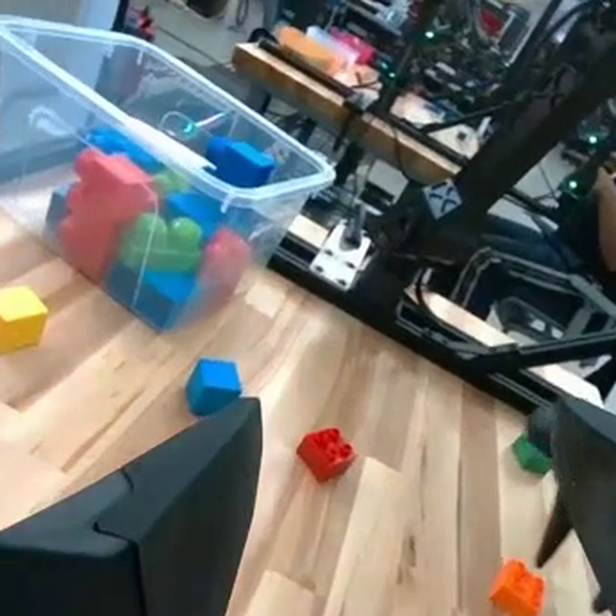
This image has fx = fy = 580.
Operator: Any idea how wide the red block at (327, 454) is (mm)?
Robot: The span of the red block at (327, 454) from edge to edge is 36 millimeters.
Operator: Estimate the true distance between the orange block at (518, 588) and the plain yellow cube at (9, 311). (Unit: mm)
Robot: Straight-line distance, the orange block at (518, 588) to the plain yellow cube at (9, 311): 402 millimeters.
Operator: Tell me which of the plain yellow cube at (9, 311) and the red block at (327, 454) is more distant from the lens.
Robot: Of the plain yellow cube at (9, 311) and the red block at (327, 454), the camera is farther from the red block.
